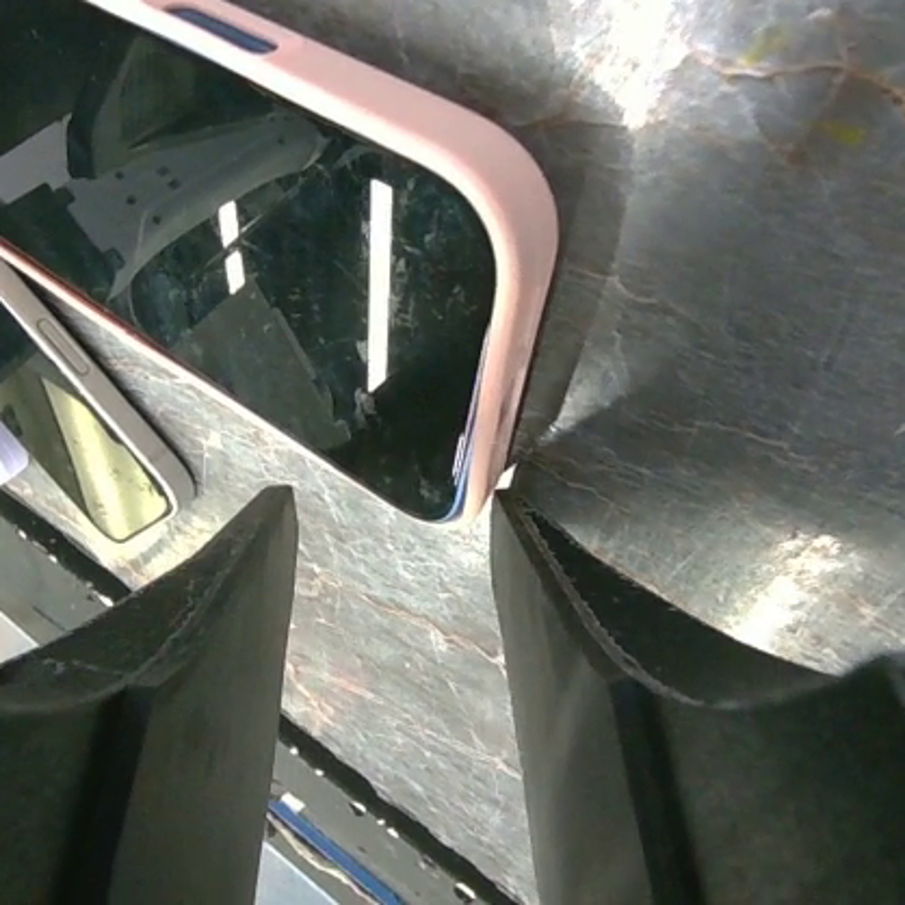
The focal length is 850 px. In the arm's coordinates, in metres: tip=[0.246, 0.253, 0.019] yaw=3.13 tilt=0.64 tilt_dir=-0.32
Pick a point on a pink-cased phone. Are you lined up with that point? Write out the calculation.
Pink-cased phone: at (438, 135)
Spot straight below the gripper: (396, 505)
Error right in the picture ≈ 0.009 m
Error up in the picture ≈ 0.071 m
Picture right, in the arm's axes = (cos(yaw), sin(yaw)) = (cos(3.13), sin(3.13)) = (-1.000, 0.012)
Picture up, in the arm's axes = (-sin(yaw), cos(yaw)) = (-0.012, -1.000)
Move = error right · picture right + error up · picture up = 0.009 · (-1.000, 0.012) + 0.071 · (-0.012, -1.000) = (-0.010, -0.071) m
New position = tip + move = (0.246, 0.253) + (-0.010, -0.071) = (0.236, 0.182) m
Distance to move = √((-0.010)² + (-0.071)²) = 0.072 m
Lined up (within 0.02 m)? 0.072 ≥ 0.02, so no
